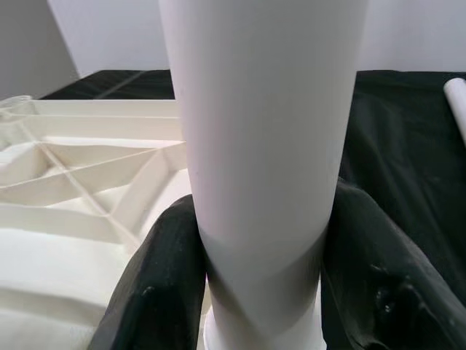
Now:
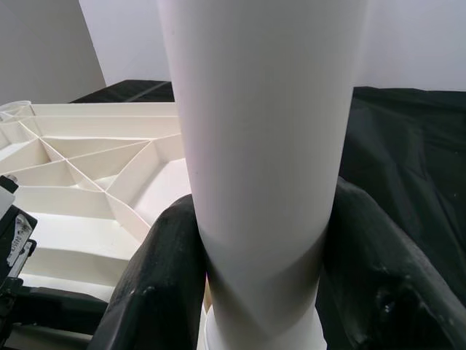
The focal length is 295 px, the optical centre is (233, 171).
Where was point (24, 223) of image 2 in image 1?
moved
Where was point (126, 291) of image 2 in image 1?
on the gripper
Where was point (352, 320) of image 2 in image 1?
on the gripper
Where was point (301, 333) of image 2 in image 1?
on the gripper
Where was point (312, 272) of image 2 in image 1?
on the gripper
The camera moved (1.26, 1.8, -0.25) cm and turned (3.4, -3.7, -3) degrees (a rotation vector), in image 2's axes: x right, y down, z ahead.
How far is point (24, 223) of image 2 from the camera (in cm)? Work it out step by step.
Match in image 1: it moved, so can't triangulate
Estimated depth: about 15.5 cm
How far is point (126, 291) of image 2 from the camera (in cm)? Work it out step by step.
Match in image 1: it moves with the camera, so can't triangulate
Estimated depth: about 5.8 cm
